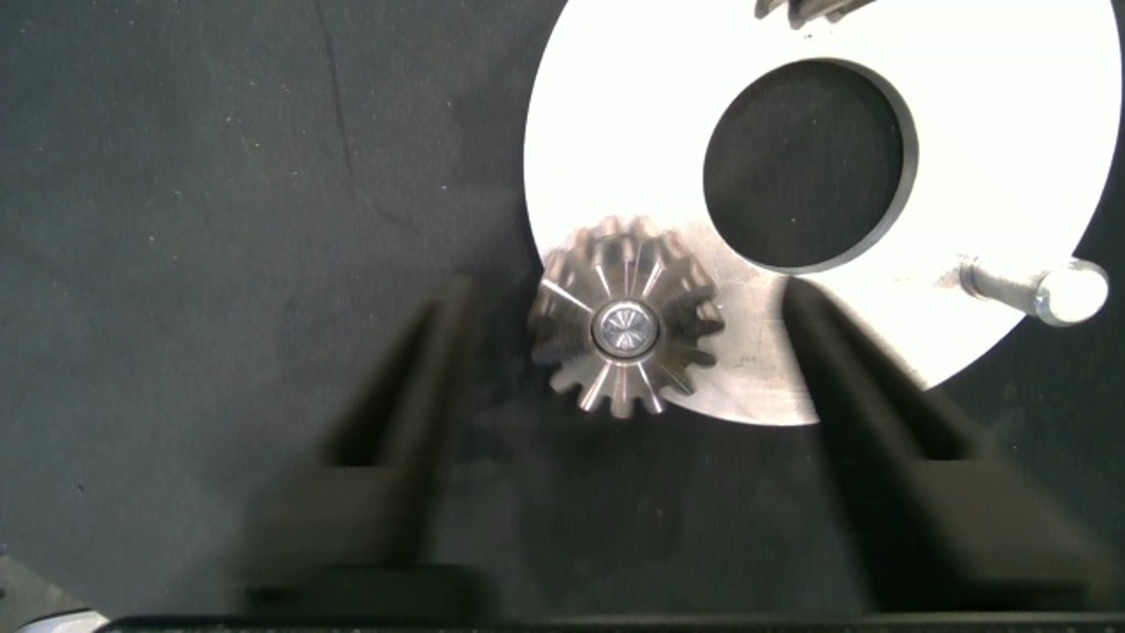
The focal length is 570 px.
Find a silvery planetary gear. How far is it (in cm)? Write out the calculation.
Location: (626, 334)
Opposite edges: (553, 365), (702, 268)
Apparent size = sqrt((702 - 553)**2 + (365 - 268)**2) = 178 px
True size ~ 3.7 cm
Depth = focal length * true size / apparent size = 570 * 3.7 / 178 = 11.8 cm
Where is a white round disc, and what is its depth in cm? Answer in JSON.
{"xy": [605, 159], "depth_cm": 13.7}
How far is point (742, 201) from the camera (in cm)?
14.4
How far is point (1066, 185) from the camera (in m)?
0.13
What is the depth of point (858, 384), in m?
0.09
